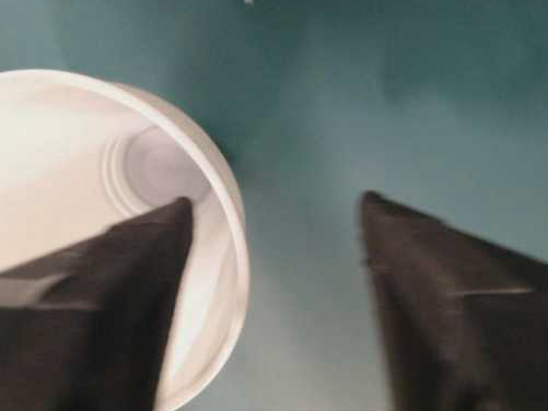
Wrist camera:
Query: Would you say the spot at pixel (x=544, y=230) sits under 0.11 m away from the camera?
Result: No.
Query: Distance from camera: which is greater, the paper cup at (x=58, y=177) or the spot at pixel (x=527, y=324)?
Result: The paper cup at (x=58, y=177).
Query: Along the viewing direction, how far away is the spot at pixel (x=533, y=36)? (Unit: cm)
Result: 18.9 cm.
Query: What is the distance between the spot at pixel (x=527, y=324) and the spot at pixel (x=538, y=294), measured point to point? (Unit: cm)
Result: 0.8 cm.
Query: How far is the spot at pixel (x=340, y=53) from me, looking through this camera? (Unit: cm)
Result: 19.8 cm.
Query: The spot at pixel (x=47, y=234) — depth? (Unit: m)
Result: 0.195 m.
